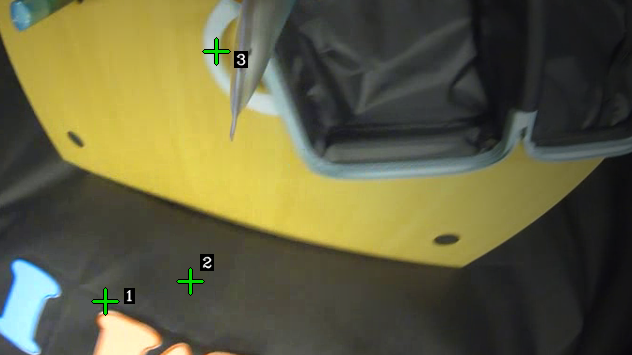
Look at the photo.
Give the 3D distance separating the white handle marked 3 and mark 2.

They're about 49.2cm apart.

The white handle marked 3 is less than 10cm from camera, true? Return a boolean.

false

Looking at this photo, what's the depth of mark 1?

Estimated at 44.8cm.

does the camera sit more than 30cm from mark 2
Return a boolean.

true

